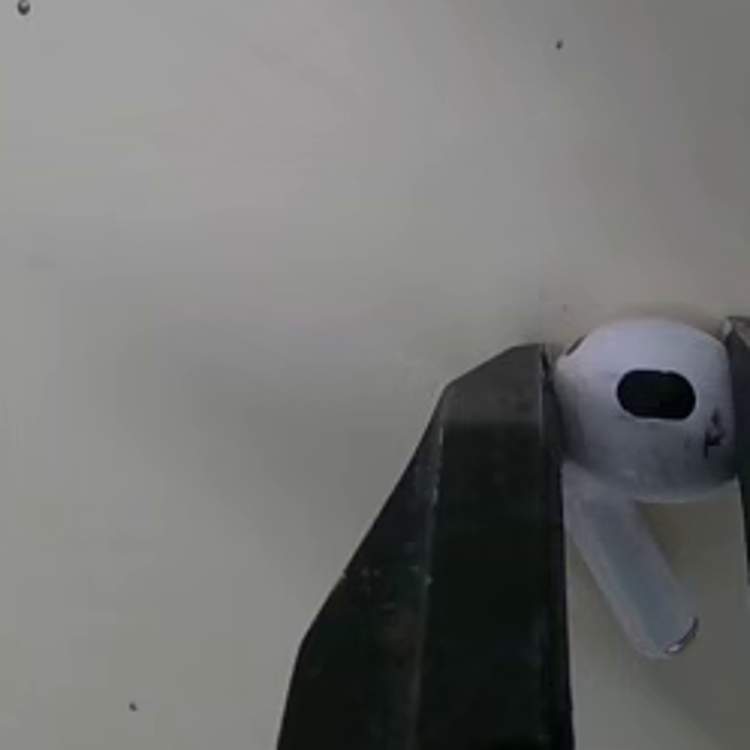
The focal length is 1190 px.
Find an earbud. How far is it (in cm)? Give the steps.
Location: (631, 438)
Edges: (636, 317), (667, 659)
Size in the image = sqrt((667 - 636)**2 + (659 - 317)**2) = 343 px
Actual size ~ 3.0 cm
Depth = focal length * actual size / size in the image = 1190 * 3.0 / 343 = 10.4 cm
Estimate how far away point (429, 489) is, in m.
0.07
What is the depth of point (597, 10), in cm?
9.8
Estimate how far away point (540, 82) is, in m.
0.10
